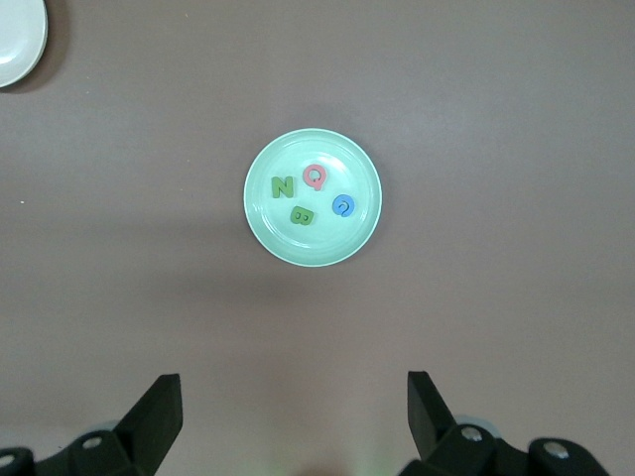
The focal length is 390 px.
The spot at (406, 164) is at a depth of 56.2 centimetres.
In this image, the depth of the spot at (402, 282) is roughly 59.3 centimetres.
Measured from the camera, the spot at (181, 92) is 55.6 centimetres away.
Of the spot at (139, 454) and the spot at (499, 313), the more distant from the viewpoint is the spot at (499, 313).
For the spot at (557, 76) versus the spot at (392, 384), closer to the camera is the spot at (557, 76).
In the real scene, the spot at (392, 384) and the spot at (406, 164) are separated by 35.2 centimetres, point to point.
